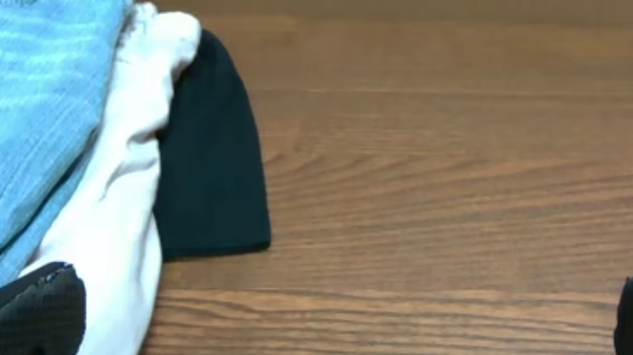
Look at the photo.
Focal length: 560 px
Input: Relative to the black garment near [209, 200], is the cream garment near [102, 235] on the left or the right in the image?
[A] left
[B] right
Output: A
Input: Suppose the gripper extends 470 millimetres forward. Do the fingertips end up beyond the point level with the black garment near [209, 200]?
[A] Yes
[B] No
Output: A
